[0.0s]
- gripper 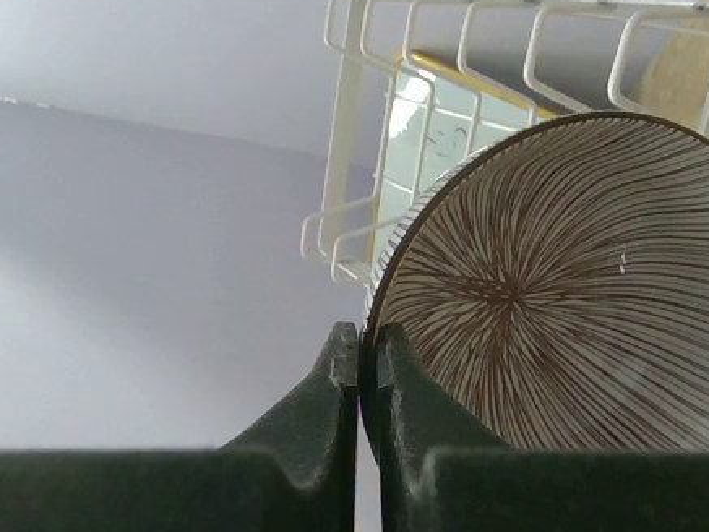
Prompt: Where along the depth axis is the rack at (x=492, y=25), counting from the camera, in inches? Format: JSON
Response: {"estimate_in": 20}

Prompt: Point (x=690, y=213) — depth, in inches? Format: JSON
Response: {"estimate_in": 6}

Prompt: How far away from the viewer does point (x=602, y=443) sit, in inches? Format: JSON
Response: {"estimate_in": 7}

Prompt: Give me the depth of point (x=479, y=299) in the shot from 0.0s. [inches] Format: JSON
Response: {"estimate_in": 7}

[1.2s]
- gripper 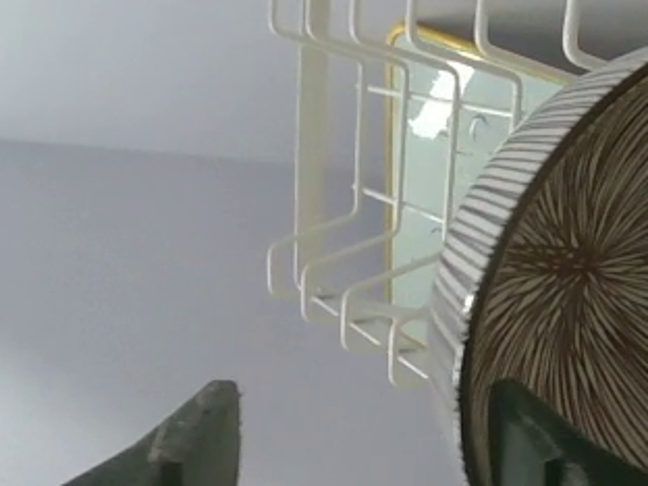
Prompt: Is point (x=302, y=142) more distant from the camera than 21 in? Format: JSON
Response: {"estimate": false}

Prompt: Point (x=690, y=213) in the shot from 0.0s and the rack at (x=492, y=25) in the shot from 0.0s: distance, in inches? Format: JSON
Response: {"estimate_in": 15}

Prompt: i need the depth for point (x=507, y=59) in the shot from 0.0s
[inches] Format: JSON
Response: {"estimate_in": 21}

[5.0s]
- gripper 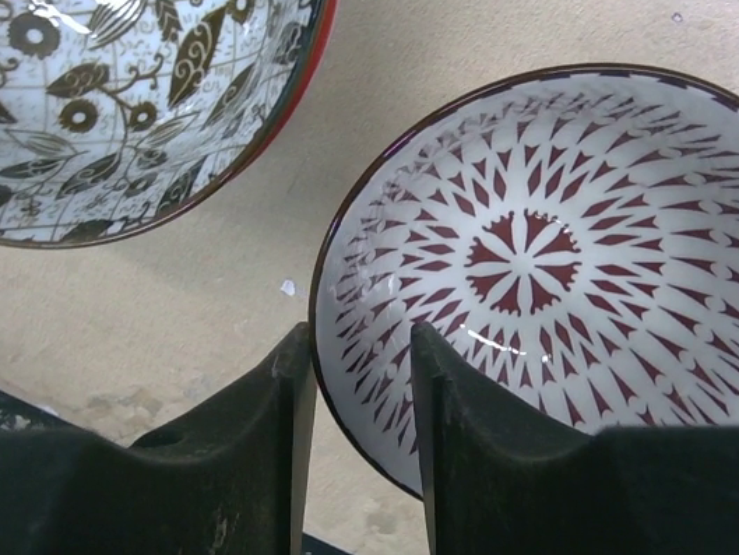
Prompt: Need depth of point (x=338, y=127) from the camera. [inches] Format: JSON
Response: {"estimate_in": 6}

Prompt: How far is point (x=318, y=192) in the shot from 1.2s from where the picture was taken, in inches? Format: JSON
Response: {"estimate_in": 16}

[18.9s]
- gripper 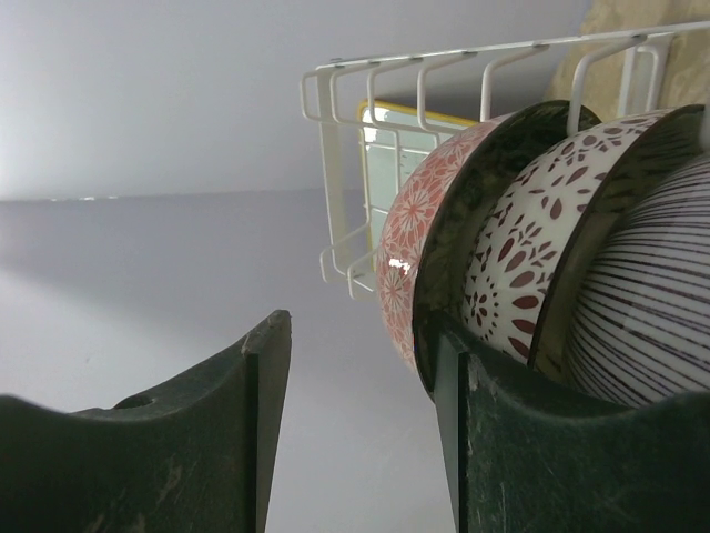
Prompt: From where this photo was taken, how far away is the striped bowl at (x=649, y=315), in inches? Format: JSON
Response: {"estimate_in": 3}

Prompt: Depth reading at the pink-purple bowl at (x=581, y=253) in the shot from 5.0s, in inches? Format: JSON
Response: {"estimate_in": 6}

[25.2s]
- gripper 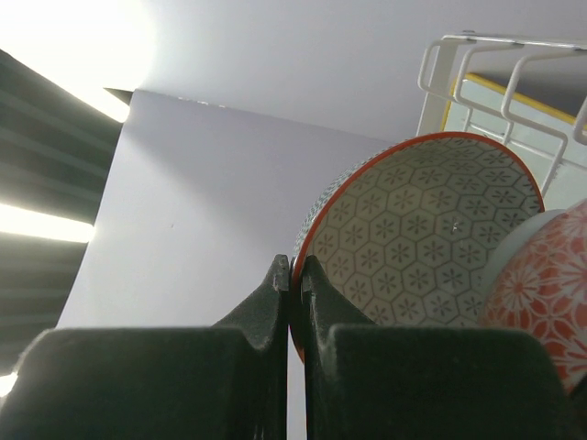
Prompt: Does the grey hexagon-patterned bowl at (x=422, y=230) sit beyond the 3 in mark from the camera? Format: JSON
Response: {"estimate": true}

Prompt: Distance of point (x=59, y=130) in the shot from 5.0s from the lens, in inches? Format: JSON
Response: {"estimate_in": 5}

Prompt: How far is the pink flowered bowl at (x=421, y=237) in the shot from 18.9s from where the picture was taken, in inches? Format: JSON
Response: {"estimate_in": 5}

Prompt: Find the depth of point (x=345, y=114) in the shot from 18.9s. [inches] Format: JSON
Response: {"estimate_in": 21}

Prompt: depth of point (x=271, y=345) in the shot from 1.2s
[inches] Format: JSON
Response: {"estimate_in": 30}

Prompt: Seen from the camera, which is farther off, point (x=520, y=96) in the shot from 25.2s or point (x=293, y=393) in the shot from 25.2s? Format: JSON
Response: {"estimate": "point (x=293, y=393) in the shot from 25.2s"}

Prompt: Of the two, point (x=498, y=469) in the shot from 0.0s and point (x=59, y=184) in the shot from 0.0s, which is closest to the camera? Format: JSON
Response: {"estimate": "point (x=498, y=469) in the shot from 0.0s"}

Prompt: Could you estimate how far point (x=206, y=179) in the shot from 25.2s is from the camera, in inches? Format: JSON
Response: {"estimate_in": 31}

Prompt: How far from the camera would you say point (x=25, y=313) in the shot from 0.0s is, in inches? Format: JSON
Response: {"estimate_in": 31}

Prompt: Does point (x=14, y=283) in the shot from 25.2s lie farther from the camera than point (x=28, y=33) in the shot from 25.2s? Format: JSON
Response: {"estimate": true}

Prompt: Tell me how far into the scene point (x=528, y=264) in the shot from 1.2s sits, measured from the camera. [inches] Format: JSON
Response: {"estimate_in": 7}

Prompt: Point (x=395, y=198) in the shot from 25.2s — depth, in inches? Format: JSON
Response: {"estimate_in": 7}

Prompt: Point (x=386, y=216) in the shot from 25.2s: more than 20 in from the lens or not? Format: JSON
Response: {"estimate": false}

